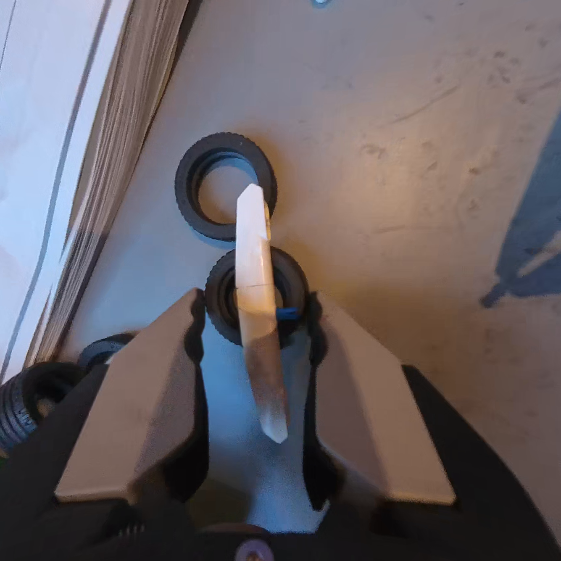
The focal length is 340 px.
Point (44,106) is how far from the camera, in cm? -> Relative to the camera, point (44,106) sits at a depth of 13cm.
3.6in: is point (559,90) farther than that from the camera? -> yes
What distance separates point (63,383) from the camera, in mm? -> Measured from the camera, point (63,383) is 159mm away.
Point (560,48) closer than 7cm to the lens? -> no
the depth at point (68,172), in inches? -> The range from the camera to point (68,172) is 5in.
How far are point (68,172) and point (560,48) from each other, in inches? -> Going straight from point (68,172) to point (560,48) covers 7in.
